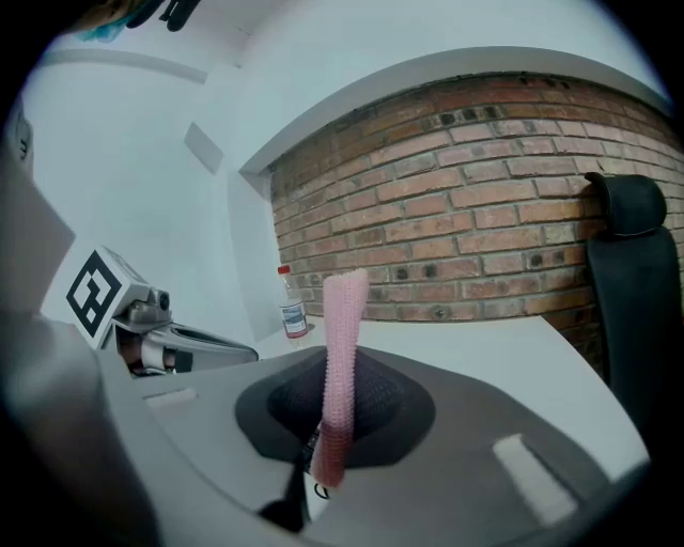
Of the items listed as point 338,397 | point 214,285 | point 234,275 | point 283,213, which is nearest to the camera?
point 338,397

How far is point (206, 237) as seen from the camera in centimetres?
54.1

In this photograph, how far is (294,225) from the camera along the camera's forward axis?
632 millimetres

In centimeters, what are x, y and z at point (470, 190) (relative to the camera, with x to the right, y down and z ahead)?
(32.2, -19.8, 32.0)

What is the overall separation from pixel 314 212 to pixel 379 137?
1.094 ft

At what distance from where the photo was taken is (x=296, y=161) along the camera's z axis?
1.907 ft

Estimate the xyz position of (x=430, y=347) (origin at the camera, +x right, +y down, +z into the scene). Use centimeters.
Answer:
(19.3, 17.4, 31.2)

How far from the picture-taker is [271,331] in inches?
25.51

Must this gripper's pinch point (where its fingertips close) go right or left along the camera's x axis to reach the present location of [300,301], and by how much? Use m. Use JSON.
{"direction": "left", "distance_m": 0.105}

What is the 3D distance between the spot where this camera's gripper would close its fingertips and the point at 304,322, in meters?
0.337

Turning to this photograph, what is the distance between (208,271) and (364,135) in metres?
0.716

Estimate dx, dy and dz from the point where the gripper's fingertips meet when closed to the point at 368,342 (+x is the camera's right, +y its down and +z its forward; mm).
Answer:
(72, 136, 286)

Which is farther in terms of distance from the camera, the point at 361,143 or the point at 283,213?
the point at 283,213

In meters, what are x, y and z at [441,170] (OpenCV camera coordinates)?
(0.260, -0.260, 0.346)

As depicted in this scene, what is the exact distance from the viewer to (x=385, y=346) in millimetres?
361

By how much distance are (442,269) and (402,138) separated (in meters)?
0.393

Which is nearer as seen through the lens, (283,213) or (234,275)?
(234,275)

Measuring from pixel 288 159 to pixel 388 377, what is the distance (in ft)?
2.612

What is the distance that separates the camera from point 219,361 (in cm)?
11.0

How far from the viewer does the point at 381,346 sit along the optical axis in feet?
1.192

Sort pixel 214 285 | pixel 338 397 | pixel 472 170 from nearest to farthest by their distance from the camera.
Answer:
pixel 338 397 → pixel 472 170 → pixel 214 285

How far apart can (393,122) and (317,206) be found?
1.231 feet

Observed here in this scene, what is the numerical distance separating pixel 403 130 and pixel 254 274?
729 mm

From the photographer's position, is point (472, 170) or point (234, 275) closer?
point (472, 170)

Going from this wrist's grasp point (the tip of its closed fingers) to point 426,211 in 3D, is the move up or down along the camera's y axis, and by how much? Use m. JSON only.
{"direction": "up", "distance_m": 0.208}

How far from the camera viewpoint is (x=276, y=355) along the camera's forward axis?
0.390 m

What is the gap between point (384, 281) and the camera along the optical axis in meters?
0.476
